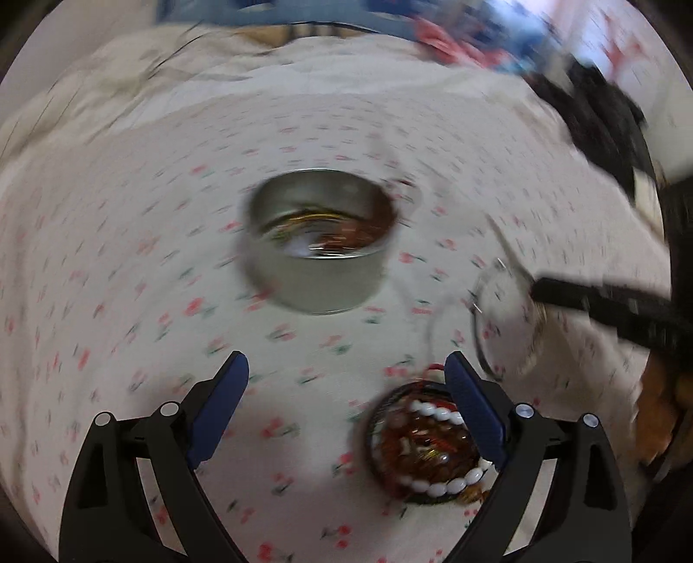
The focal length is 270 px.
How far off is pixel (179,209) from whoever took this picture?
19.0 cm

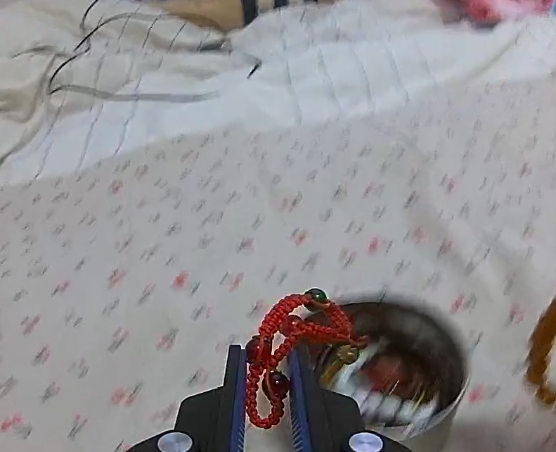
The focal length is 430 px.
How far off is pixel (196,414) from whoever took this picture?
8.9 cm

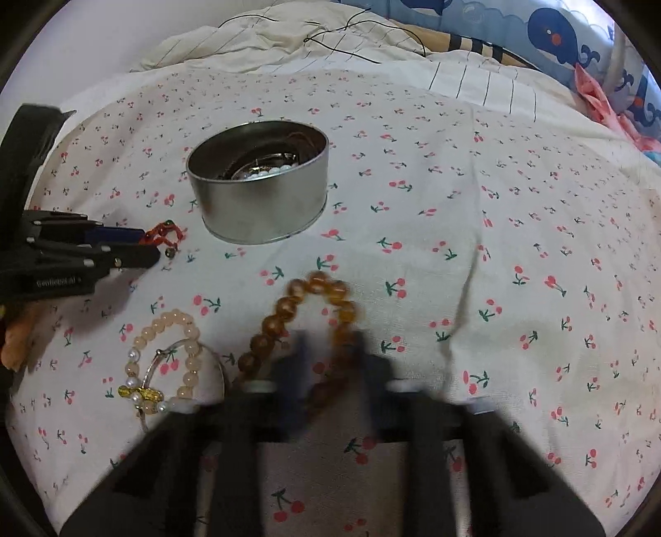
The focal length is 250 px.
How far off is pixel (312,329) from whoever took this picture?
12.2 cm

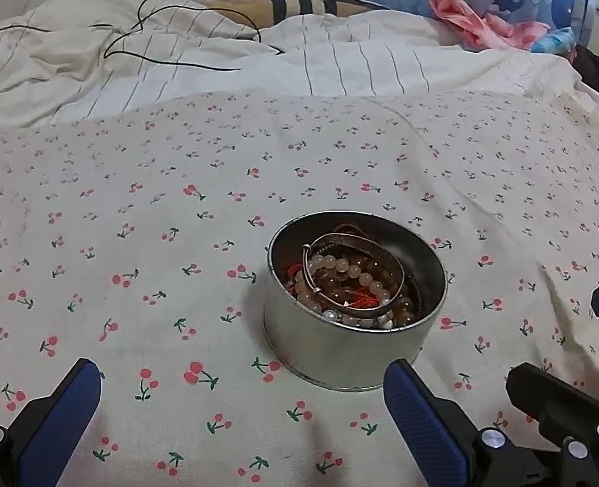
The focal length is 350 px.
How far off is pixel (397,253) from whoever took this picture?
21.6 cm

